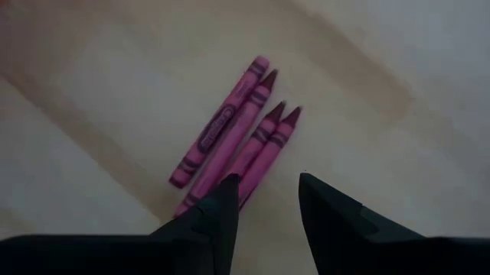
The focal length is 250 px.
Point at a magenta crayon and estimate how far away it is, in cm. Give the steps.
Position in the image: (194, 157)
Edge pixels: (175, 185), (265, 58)
Size in the image = √((265 − 175)² + (185 − 58)²) = 156 px
Actual size ≈ 8.1 cm
Distance from the camera = focal length × actual size / size in the image = 250 × 8.1 / 156 = 13.0 cm
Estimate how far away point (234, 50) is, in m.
0.137
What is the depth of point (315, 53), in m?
0.137
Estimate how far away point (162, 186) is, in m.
0.128
